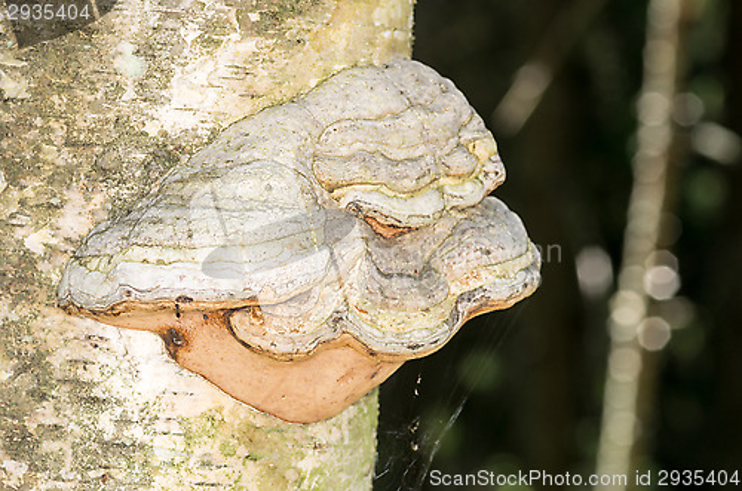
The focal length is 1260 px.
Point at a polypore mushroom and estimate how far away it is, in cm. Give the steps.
Location: (316, 244)
Edge pixels: (67, 310), (503, 177)
Size in pixels = sqrt((503 - 67)^2 + (310 - 177)^2) = 456 px
Actual size ≈ 18.0 cm
Distance from the camera = focal length * actual size / size in pixels = 1260 * 18.0 / 456 = 49.7 cm
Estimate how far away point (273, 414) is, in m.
0.51
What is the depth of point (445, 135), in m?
0.53
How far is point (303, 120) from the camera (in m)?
0.49
